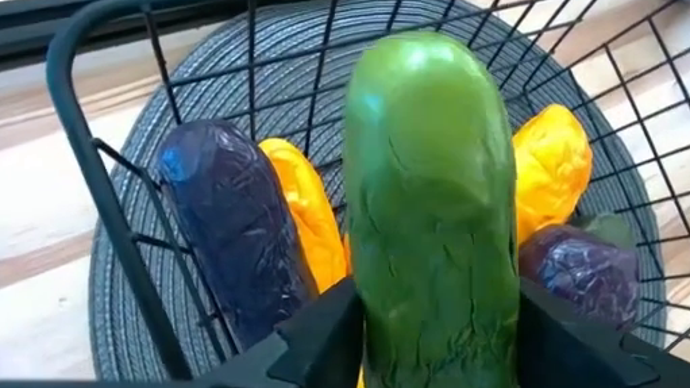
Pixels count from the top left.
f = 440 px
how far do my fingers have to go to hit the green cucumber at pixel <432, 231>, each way Left: 0.4 centimeters / up: 2.5 centimeters / back: 1.8 centimeters
